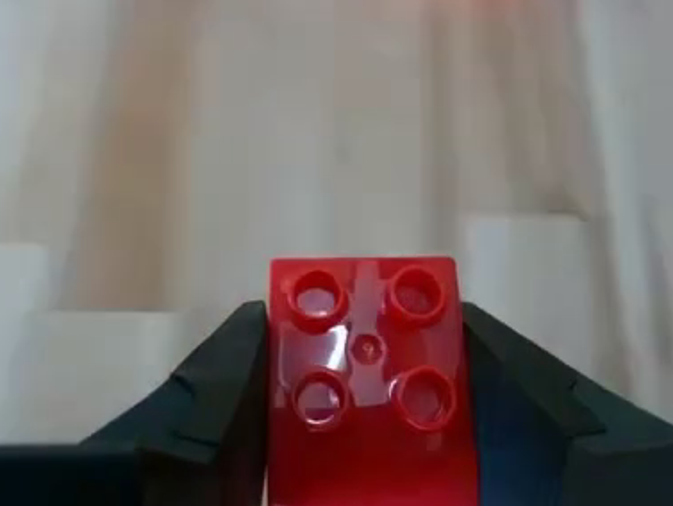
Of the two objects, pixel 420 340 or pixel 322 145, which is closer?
pixel 420 340

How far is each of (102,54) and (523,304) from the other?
0.16 metres

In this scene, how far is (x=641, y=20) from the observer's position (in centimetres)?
19.8

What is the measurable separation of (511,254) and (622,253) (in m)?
0.03

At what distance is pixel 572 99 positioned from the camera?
0.625 feet

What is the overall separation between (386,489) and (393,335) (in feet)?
0.07

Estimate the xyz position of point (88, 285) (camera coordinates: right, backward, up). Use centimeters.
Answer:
(-7.7, -17.5, -1.0)

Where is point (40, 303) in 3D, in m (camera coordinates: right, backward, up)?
(-0.091, -0.173, -0.015)

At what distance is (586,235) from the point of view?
17.8cm

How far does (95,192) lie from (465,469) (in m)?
0.15

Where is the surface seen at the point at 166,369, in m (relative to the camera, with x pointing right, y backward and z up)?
(-0.050, -0.168, -0.034)

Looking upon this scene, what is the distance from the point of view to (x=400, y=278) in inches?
3.73

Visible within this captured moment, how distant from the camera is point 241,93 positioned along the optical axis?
19.3 cm

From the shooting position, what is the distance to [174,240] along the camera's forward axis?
0.18m

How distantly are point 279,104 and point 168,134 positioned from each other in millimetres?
38

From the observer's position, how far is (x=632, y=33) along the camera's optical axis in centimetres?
19.7

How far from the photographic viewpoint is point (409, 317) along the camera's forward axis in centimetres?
9.0

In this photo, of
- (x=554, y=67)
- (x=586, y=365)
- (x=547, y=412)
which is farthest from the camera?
(x=554, y=67)

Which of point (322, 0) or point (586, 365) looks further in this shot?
point (322, 0)

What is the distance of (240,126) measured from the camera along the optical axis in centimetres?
18.9

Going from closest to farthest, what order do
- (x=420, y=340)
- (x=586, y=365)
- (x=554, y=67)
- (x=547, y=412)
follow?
(x=547, y=412) < (x=420, y=340) < (x=586, y=365) < (x=554, y=67)

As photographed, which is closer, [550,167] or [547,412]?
[547,412]

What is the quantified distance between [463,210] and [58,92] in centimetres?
14.3
